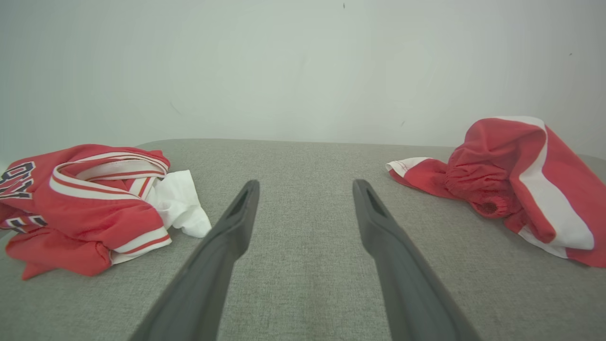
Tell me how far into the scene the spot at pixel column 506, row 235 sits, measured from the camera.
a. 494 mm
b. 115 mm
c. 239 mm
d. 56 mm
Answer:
c.
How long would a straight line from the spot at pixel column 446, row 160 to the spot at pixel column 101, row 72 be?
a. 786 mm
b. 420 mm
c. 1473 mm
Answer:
a.
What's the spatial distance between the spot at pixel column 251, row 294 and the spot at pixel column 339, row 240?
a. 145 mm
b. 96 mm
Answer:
b.
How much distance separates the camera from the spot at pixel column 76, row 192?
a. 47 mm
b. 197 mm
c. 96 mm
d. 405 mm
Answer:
b.
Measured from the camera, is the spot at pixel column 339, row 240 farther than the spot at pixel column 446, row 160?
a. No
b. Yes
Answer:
a.
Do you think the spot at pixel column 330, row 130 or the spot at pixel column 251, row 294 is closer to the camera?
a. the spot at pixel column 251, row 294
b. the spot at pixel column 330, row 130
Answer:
a.
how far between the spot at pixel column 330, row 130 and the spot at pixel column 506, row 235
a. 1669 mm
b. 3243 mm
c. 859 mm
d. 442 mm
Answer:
d.
